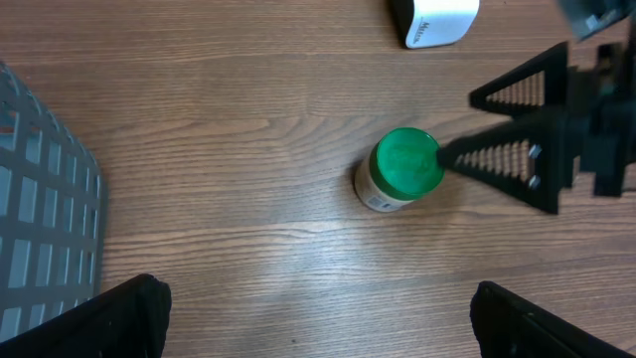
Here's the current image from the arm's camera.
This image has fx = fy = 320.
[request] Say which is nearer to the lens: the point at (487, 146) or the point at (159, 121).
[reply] The point at (487, 146).
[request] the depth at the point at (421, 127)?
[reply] 39.9 cm.
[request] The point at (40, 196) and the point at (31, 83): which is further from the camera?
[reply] The point at (31, 83).
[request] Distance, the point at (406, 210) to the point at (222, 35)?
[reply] 30.9 cm.
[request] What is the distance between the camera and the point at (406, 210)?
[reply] 36.6 cm.
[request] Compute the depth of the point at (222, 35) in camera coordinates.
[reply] 39.9 cm.
